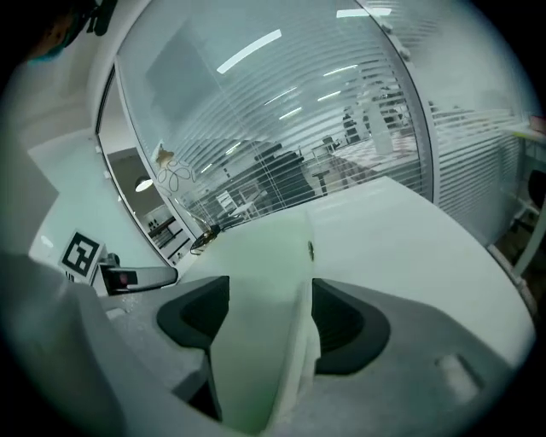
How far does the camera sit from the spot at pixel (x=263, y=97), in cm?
~28.5cm
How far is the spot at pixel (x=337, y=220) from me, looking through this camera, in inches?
~9.6in
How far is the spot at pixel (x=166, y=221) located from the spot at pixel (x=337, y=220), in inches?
~73.9in
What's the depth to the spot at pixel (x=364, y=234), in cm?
~17.8cm
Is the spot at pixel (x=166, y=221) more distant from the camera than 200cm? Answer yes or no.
no
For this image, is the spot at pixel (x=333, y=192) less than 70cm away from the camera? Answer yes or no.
yes
